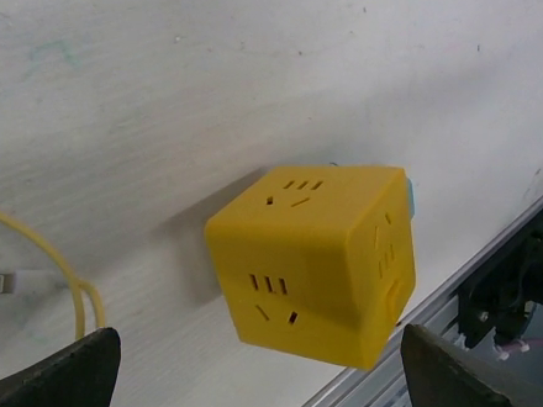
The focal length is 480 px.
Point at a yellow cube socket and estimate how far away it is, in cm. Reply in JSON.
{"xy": [311, 250], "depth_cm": 15.6}
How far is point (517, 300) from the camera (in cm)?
42.6
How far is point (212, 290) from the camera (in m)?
0.23
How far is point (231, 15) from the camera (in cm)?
18.8
